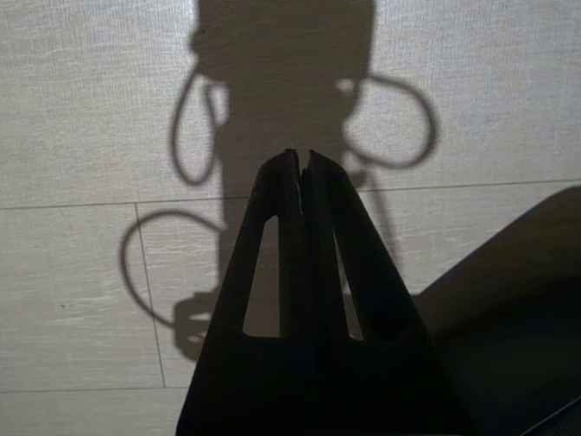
range to the spot at <118, 138> = 432 mm
depth reading for the spot at <266, 78> = 419 mm
z offset the spot at <505, 337> from the spot at <287, 37> = 73 mm
depth of the spot at <82, 184> = 447 mm
camera depth of the spot at <508, 85> = 431 mm
distance camera to the spot at <476, 48> = 418 mm
the spot at <505, 337> → the spot at <508, 85> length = 205 mm
